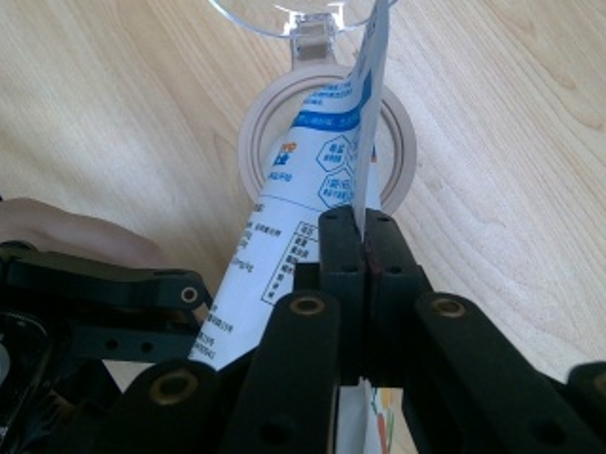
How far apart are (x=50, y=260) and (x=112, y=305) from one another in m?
0.022

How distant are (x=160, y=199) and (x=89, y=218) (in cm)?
10.1

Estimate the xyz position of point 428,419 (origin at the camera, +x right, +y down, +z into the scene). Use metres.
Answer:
(0.021, 0.033, 0.069)

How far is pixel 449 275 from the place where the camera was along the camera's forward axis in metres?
0.267

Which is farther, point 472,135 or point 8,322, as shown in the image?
point 472,135

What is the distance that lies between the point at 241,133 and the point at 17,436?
13.1cm

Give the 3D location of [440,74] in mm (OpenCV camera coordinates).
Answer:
(93, -104, 275)

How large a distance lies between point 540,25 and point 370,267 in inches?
11.26

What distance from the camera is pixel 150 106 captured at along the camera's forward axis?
27.7 centimetres

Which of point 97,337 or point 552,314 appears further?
point 552,314

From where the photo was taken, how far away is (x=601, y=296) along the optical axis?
265 mm

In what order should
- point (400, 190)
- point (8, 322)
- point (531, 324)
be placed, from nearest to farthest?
point (8, 322) → point (400, 190) → point (531, 324)

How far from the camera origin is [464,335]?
6.5 cm

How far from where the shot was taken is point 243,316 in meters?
0.130

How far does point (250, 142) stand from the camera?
182 mm

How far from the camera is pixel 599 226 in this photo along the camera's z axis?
0.268m

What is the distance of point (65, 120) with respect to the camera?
278 mm
